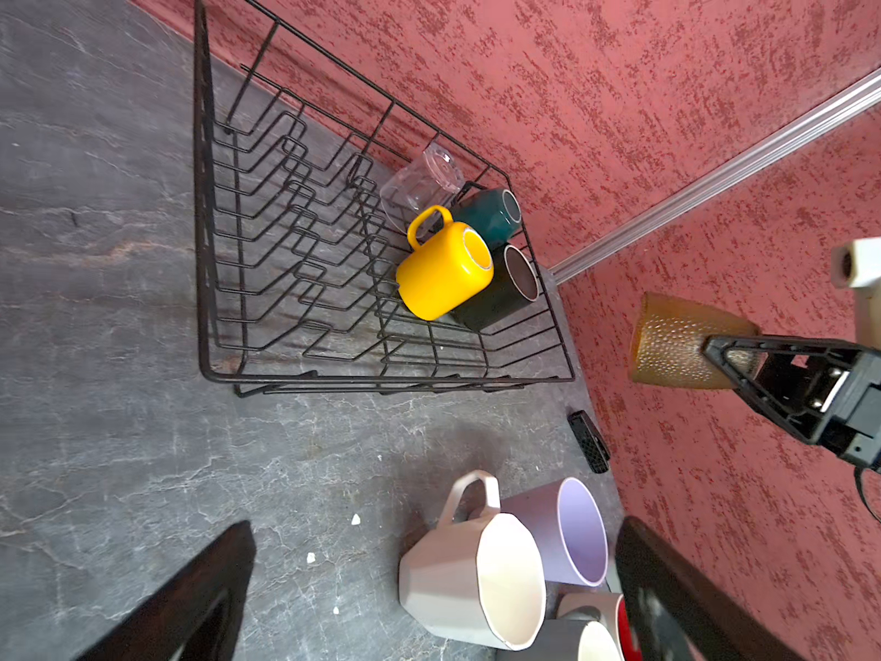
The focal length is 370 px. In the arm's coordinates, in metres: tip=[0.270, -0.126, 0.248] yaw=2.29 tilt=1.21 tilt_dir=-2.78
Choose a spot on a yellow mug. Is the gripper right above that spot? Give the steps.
Yellow mug: pixel (447, 269)
Spot straight below the gripper: (175, 581)
Offset right in the image ≈ 0.149 m
Offset up in the image ≈ 0.271 m
Image right, in the arm's axes = (cos(yaw), sin(yaw)) = (cos(2.29), sin(2.29)) = (-0.659, 0.752)
Image up, in the arm's axes = (-sin(yaw), cos(yaw)) = (-0.752, -0.659)
Move = offset right * image right + offset up * image up = 0.149 * (-0.659, 0.752) + 0.271 * (-0.752, -0.659) = (-0.302, -0.067) m
Target = tip + move = (0.270, -0.126) + (-0.302, -0.067) = (-0.032, -0.193) m
Length of the move = sqrt((-0.302)^2 + (-0.067)^2) = 0.309 m
Lined up (within 0.02 m)? 0.309 >= 0.02, so no
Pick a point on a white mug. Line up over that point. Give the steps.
White mug: pixel (469, 572)
Spot straight below the gripper: (175, 581)
Offset right in the image ≈ 0.168 m
Offset up in the image ≈ 0.005 m
Image right, in the arm's axes = (cos(yaw), sin(yaw)) = (cos(2.29), sin(2.29)) = (-0.659, 0.752)
Image up, in the arm's axes = (-sin(yaw), cos(yaw)) = (-0.752, -0.659)
Move = offset right * image right + offset up * image up = 0.168 * (-0.659, 0.752) + 0.005 * (-0.752, -0.659) = (-0.114, 0.123) m
Target = tip + move = (0.270, -0.126) + (-0.114, 0.123) = (0.156, -0.003) m
Length of the move = sqrt((-0.114)^2 + 0.123^2) = 0.168 m
Lined up already (within 0.02 m)? 0.168 >= 0.02, so no
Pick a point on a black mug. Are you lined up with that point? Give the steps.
Black mug: pixel (514, 290)
Spot straight below the gripper: (175, 581)
Offset right in the image ≈ 0.253 m
Offset up in the image ≈ 0.294 m
Image right, in the arm's axes = (cos(yaw), sin(yaw)) = (cos(2.29), sin(2.29)) = (-0.659, 0.752)
Image up, in the arm's axes = (-sin(yaw), cos(yaw)) = (-0.752, -0.659)
Move = offset right * image right + offset up * image up = 0.253 * (-0.659, 0.752) + 0.294 * (-0.752, -0.659) = (-0.388, -0.003) m
Target = tip + move = (0.270, -0.126) + (-0.388, -0.003) = (-0.118, -0.129) m
Length of the move = sqrt((-0.388)^2 + (-0.003)^2) = 0.388 m
Lined up (within 0.02 m)? 0.388 >= 0.02, so no
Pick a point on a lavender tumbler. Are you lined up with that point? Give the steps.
Lavender tumbler: pixel (536, 505)
Spot straight below the gripper: (175, 581)
Offset right in the image ≈ 0.268 m
Offset up in the image ≈ 0.060 m
Image right, in the arm's axes = (cos(yaw), sin(yaw)) = (cos(2.29), sin(2.29)) = (-0.659, 0.752)
Image up, in the arm's axes = (-sin(yaw), cos(yaw)) = (-0.752, -0.659)
Move = offset right * image right + offset up * image up = 0.268 * (-0.659, 0.752) + 0.060 * (-0.752, -0.659) = (-0.222, 0.162) m
Target = tip + move = (0.270, -0.126) + (-0.222, 0.162) = (0.048, 0.036) m
Length of the move = sqrt((-0.222)^2 + 0.162^2) = 0.275 m
Lined up (within 0.02 m)? 0.275 >= 0.02, so no
